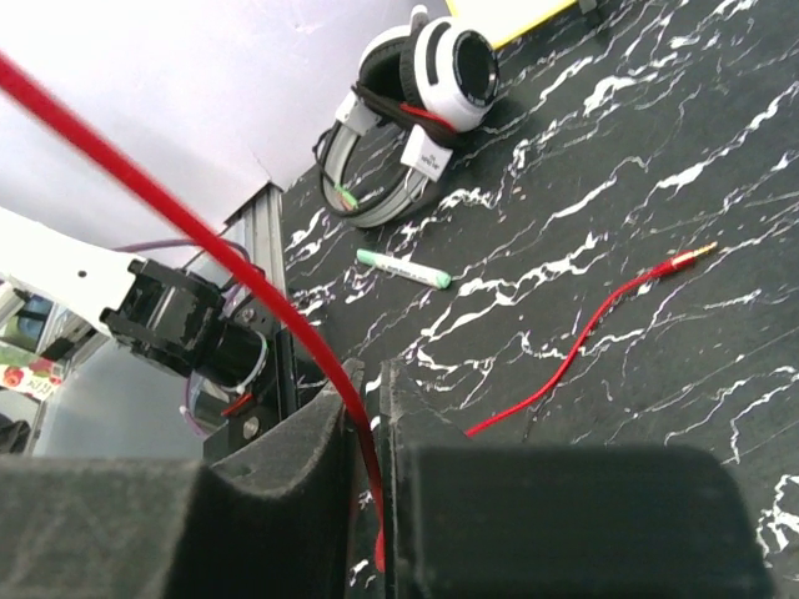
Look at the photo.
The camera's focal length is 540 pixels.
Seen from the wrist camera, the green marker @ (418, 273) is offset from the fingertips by 1.1 inches to the right.
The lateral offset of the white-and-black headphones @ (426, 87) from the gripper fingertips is 1.4 inches to the right.
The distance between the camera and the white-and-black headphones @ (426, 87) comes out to 18.3 inches.
